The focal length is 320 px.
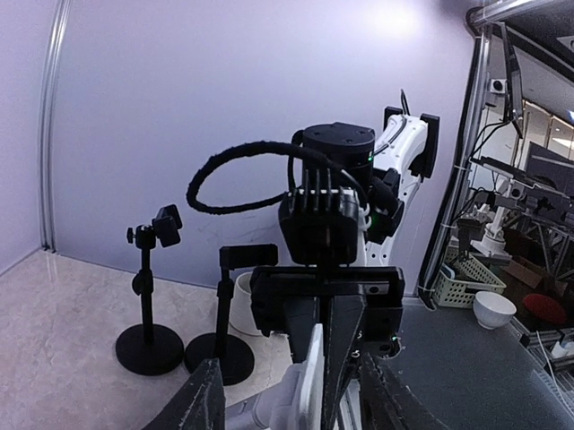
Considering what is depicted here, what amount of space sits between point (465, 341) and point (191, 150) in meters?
0.739

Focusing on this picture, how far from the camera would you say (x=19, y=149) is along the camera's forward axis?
53.7 centimetres

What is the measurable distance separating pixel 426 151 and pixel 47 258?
844mm

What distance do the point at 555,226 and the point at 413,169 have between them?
12.736 feet

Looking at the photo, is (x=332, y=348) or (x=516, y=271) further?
(x=516, y=271)

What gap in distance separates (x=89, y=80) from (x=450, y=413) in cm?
98.8

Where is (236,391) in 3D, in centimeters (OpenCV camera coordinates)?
(-7.6, 25.7, 41.1)

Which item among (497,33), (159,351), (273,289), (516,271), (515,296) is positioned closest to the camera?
(273,289)

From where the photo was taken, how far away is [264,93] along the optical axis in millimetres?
627

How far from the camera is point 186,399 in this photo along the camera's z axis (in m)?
0.068

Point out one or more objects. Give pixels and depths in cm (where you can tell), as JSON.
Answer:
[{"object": "monitor", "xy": [549, 175]}, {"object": "basket", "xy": [466, 284], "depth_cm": 70.1}]

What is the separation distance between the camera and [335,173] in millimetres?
149

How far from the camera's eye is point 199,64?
603 mm

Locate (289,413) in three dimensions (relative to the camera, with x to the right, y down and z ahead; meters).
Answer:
(0.000, 0.072, 0.100)

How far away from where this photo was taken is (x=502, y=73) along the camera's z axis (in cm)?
59.3

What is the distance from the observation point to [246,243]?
0.725m

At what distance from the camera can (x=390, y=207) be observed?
30.2cm

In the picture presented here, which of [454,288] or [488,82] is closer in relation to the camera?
[488,82]
